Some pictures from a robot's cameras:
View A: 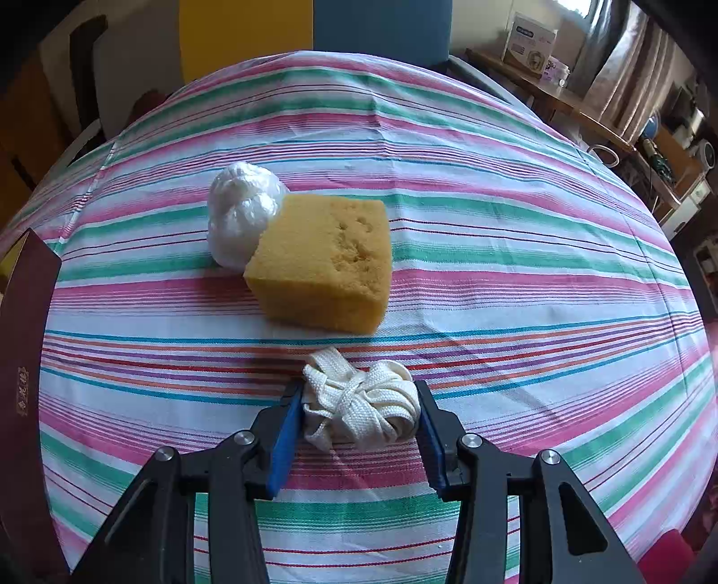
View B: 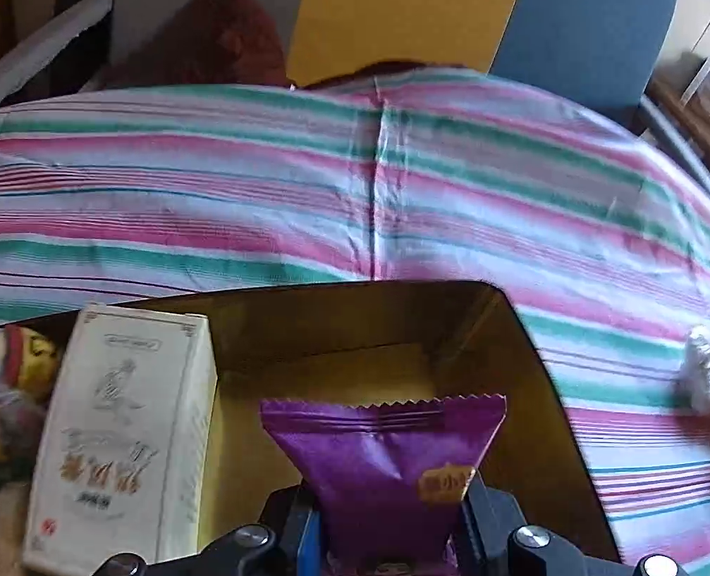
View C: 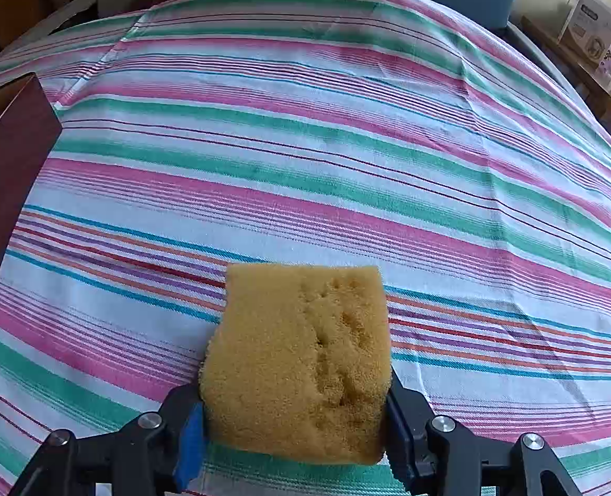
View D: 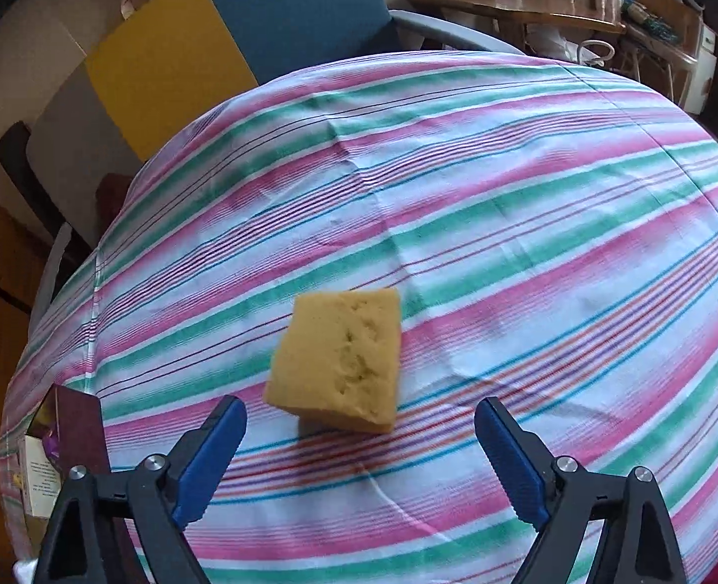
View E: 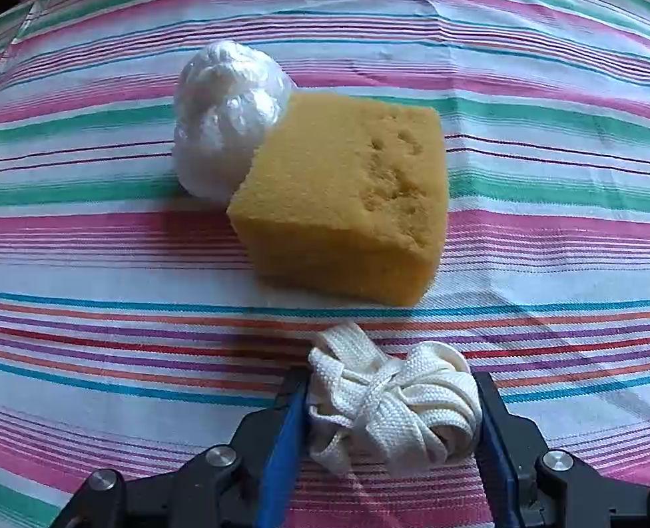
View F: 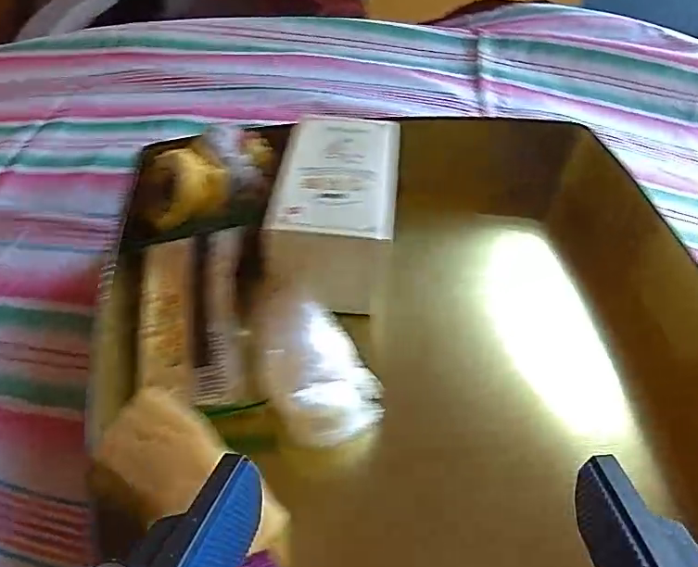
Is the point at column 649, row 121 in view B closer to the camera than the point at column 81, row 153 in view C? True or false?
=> false
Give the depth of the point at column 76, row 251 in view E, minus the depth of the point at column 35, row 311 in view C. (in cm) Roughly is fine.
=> 4 centimeters
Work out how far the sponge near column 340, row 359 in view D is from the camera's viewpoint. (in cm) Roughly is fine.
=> 14 centimeters
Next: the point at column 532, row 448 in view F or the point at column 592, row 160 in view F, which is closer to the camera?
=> the point at column 532, row 448 in view F
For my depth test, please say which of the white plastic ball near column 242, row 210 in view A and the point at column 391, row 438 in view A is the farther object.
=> the white plastic ball near column 242, row 210 in view A
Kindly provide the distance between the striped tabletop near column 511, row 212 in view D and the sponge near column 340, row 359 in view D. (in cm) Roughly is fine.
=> 15 centimeters
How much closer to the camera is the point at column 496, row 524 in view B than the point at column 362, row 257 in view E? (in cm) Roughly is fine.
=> 4 centimeters
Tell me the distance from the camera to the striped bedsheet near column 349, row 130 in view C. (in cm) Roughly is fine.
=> 19 centimeters
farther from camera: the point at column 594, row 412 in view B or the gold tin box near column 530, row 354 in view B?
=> the point at column 594, row 412 in view B
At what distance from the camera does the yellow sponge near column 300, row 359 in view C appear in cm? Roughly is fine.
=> 9 centimeters
